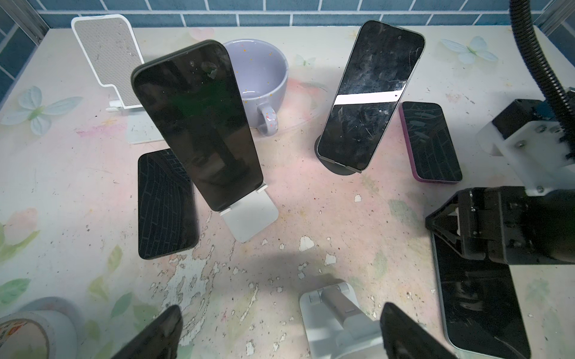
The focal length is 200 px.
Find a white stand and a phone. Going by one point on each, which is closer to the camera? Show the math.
White stand: at (252, 213), depth: about 27.0 cm
Phone: at (184, 86), depth: about 14.9 cm
Compare the depths: 14.9 < 27.0
Closer: phone
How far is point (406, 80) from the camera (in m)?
0.226
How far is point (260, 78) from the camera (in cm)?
33.8
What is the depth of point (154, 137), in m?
0.324
